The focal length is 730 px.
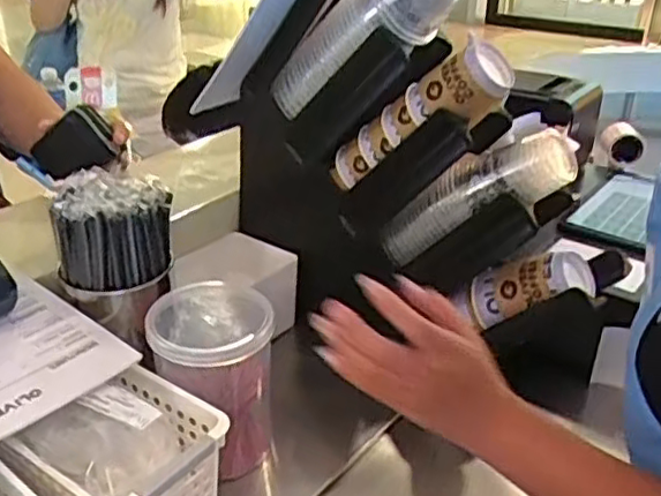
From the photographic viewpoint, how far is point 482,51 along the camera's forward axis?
74.5cm

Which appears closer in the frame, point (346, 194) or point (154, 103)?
point (346, 194)

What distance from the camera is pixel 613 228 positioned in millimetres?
1009

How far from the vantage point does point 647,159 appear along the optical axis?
1.22 metres

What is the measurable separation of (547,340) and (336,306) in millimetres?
407

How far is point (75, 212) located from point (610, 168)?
0.89m

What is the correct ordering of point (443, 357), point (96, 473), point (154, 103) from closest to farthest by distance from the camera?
point (443, 357), point (96, 473), point (154, 103)

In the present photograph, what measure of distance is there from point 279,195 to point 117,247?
0.865 feet

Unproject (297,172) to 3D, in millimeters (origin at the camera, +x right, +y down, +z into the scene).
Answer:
(-41, -92, 888)

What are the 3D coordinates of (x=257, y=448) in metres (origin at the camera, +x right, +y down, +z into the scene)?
(-0.078, 0.216, 0.781)

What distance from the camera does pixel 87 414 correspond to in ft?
1.94

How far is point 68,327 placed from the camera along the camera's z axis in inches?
26.42

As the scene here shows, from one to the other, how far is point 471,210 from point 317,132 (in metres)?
0.20

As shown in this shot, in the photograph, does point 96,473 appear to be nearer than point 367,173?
Yes

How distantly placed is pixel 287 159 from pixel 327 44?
147mm

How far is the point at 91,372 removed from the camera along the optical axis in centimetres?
63.0

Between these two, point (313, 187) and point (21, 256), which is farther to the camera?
point (313, 187)

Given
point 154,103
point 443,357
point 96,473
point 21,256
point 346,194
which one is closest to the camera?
point 443,357

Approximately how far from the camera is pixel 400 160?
82.3 cm

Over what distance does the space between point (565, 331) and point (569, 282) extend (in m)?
0.10

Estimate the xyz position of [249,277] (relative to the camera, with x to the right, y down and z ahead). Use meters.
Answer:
(-0.106, 0.039, 0.953)

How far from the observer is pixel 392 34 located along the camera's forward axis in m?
0.75

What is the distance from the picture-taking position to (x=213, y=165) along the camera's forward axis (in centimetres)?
97.9
